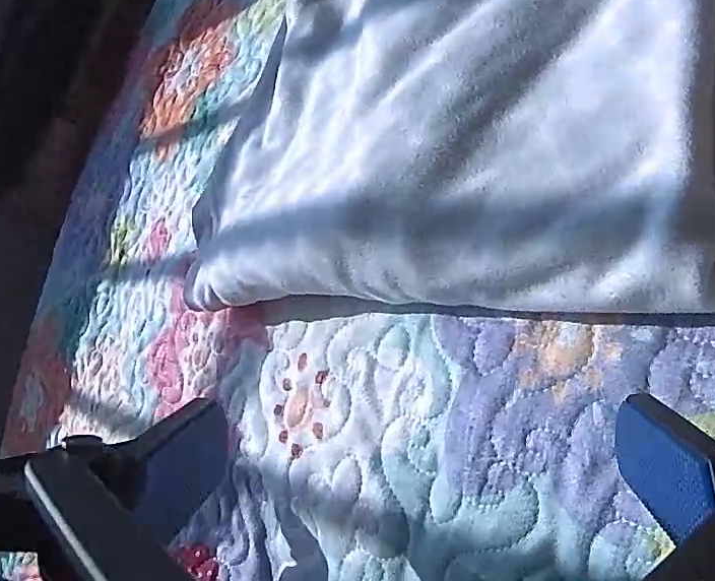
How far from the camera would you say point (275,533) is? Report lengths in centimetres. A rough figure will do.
38 cm
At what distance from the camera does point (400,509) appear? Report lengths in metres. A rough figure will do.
0.31 m
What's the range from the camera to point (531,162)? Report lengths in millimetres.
269 mm
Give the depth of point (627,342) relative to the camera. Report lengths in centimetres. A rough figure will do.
25 cm
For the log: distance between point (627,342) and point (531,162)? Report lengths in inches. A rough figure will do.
3 in
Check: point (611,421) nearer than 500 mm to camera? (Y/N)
Y
